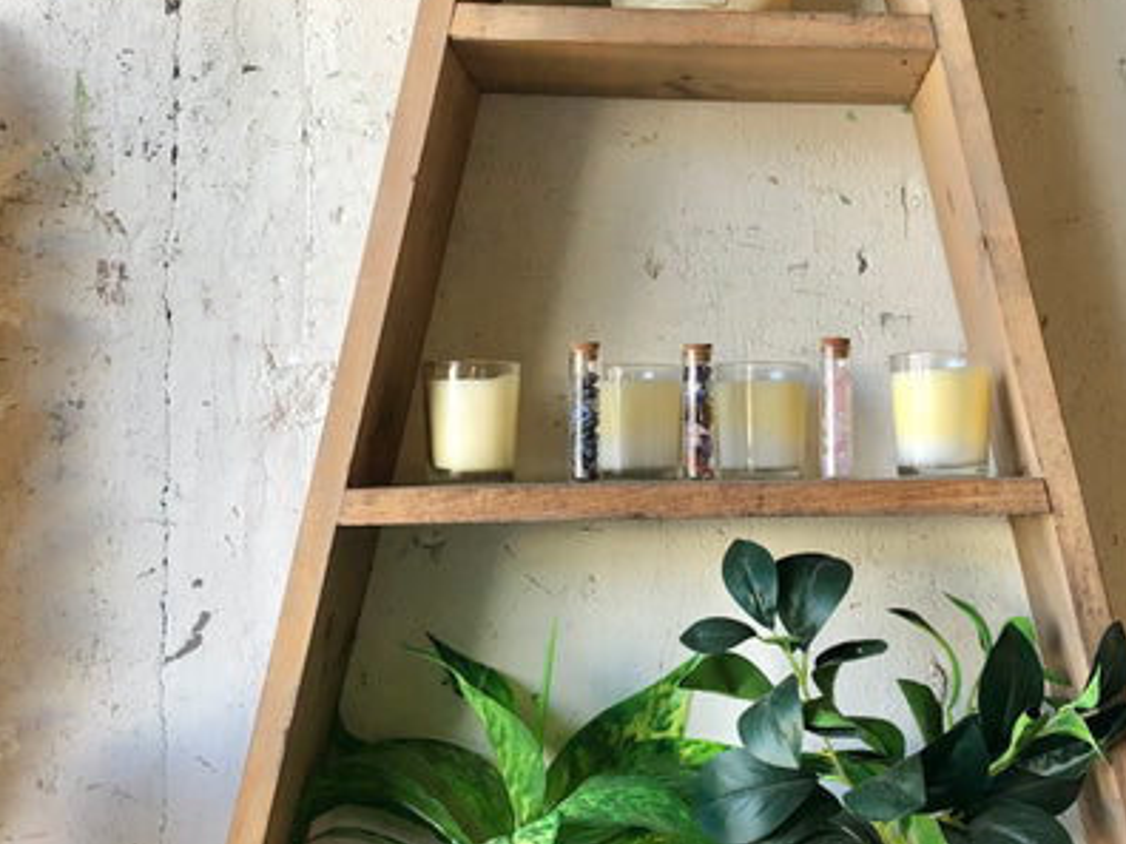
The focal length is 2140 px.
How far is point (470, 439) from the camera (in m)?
1.14
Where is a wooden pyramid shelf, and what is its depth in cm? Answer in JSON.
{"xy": [376, 385], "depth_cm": 112.2}
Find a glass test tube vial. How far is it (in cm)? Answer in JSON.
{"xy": [837, 407], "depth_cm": 116.7}
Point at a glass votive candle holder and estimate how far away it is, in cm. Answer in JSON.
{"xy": [939, 413], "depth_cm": 113.1}
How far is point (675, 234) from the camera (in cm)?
124.1
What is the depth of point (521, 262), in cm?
123.6
